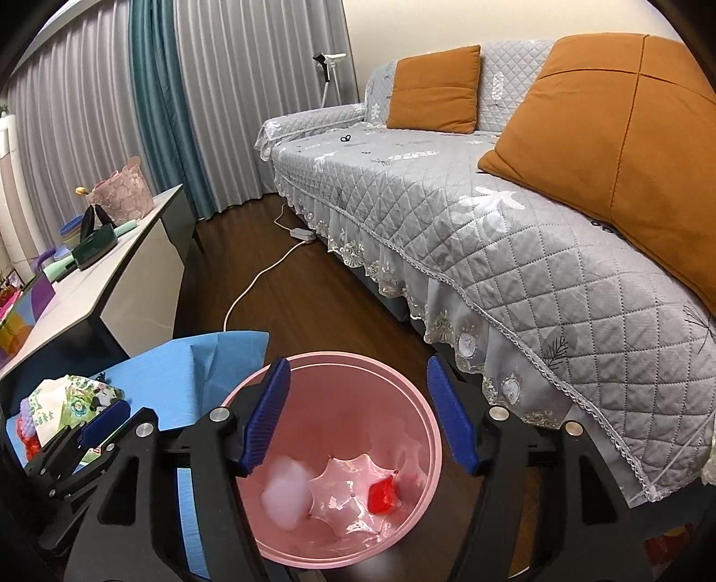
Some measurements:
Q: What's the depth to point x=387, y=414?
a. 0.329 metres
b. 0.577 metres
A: a
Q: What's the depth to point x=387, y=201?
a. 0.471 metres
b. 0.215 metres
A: a
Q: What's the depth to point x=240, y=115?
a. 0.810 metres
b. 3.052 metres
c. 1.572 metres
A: c
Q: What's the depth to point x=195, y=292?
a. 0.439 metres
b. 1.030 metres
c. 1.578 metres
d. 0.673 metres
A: b
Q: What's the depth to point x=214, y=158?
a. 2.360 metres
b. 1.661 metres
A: b
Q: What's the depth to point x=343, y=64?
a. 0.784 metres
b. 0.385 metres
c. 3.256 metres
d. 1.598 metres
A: d
